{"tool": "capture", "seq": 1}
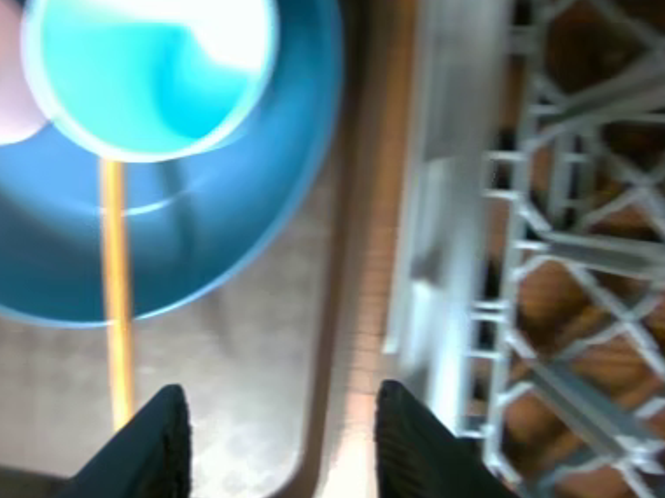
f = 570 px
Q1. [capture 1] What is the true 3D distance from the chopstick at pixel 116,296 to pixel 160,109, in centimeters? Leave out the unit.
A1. 8.4

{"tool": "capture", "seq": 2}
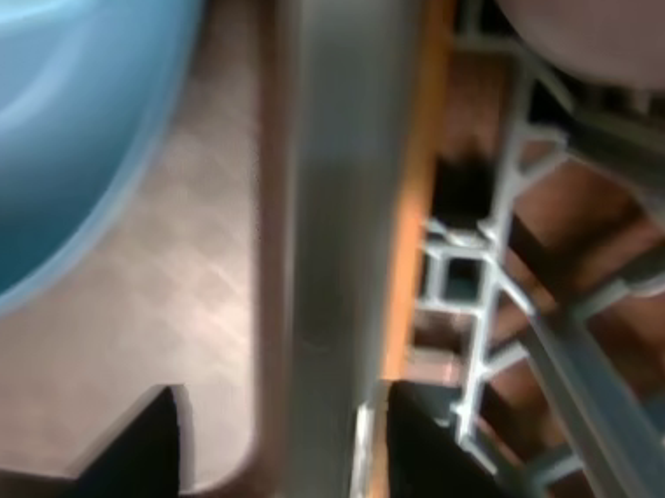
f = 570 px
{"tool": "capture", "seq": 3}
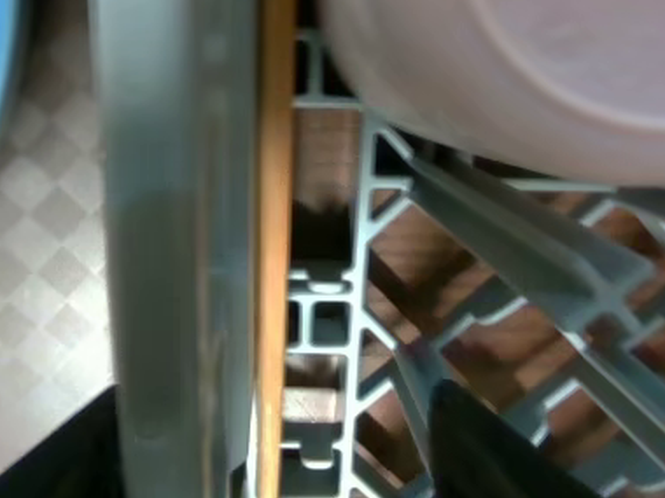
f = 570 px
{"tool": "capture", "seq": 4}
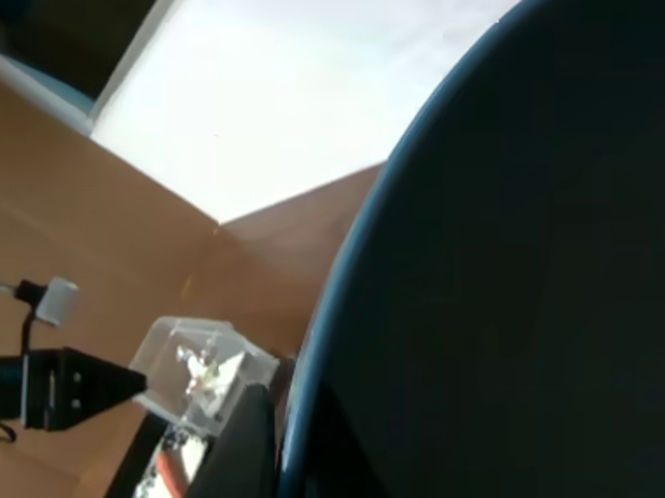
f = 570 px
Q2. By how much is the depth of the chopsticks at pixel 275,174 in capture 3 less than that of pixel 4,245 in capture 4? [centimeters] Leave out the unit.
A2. 92.9

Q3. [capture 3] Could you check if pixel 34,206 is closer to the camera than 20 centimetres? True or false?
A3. true

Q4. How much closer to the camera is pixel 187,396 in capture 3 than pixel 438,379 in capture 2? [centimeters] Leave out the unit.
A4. 11.0

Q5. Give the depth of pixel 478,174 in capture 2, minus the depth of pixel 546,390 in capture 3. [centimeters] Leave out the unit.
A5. -2.6

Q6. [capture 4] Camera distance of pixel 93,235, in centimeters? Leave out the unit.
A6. 115.4

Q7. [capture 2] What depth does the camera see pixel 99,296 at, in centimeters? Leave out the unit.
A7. 16.9

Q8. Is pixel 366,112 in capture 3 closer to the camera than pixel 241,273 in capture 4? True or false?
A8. true

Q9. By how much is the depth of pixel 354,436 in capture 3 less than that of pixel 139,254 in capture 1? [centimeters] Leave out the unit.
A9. 7.2

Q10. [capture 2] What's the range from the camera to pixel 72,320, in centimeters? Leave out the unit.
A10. 17.3

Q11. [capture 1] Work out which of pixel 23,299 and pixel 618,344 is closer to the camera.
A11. pixel 23,299

